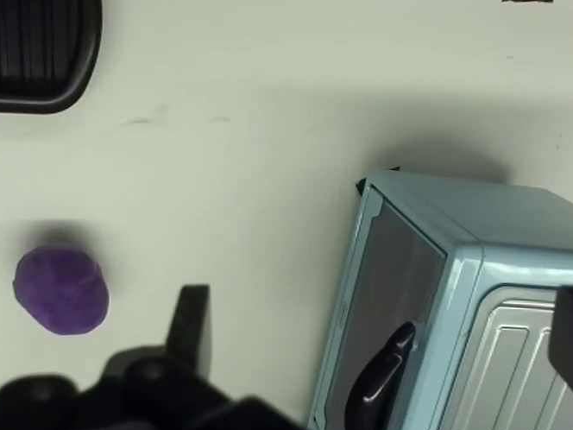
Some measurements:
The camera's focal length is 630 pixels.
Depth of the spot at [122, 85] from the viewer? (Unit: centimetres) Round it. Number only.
52
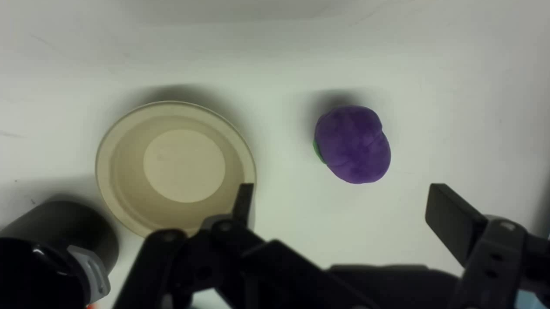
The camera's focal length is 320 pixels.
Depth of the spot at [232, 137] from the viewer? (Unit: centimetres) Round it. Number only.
31
